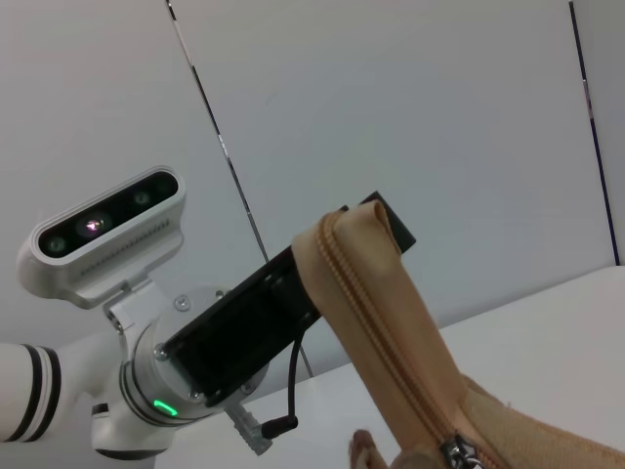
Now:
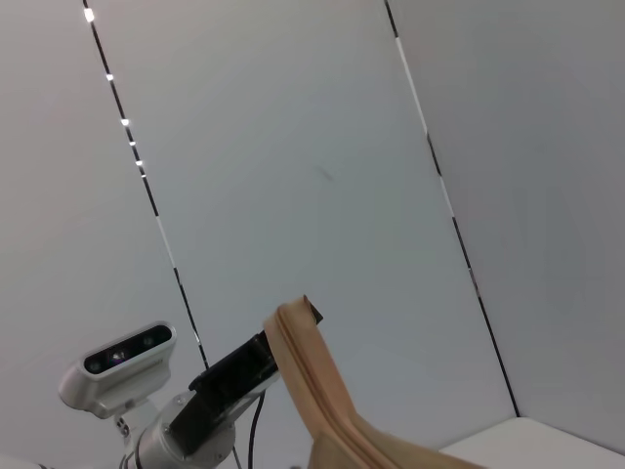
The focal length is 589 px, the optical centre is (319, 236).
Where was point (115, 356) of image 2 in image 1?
[91, 225]
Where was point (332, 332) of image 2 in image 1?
[397, 164]
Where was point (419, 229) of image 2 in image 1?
[523, 24]
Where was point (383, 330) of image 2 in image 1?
[462, 162]
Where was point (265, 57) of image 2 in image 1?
out of view
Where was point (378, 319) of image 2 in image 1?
[457, 147]
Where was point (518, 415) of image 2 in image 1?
[617, 263]
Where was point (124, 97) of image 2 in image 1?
out of view
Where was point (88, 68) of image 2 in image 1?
out of view
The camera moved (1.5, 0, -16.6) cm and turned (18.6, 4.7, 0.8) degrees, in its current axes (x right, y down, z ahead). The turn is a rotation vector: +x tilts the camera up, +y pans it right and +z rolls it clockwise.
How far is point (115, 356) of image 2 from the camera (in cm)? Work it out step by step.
Match in image 1: (91, 225)
Lens distortion: small
Without the rotation = (91, 225) rotated by (-18.6, -4.7, -0.8) degrees = (21, 429)
Parallax in x = 21 - 115 = -94 px
Pixels from centre = 21 - 319 = -298 px
Depth = (focal length × move right - pixels from centre × move ahead) / parallax = (589 × 1.5 - (-298) × (-16.6)) / (-94) = (883.5 - 4946.8) / (-94) = -4063.3 / (-94) = 43.2 cm
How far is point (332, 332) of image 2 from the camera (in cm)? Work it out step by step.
Match in image 1: (397, 164)
Lens distortion: small
Without the rotation = (397, 164) rotated by (-18.6, -4.7, -0.8) degrees = (349, 356)
Parallax in y = 356 - 332 = 24 px
Pixels from centre = 356 - 236 = 120 px
Depth = (focal length × move down - pixels from centre × move ahead) / parallax = (589 × 0 - 120 × (-16.6)) / 24 = (0 - (-1992)) / 24 = 1992 / 24 = 83.0 cm
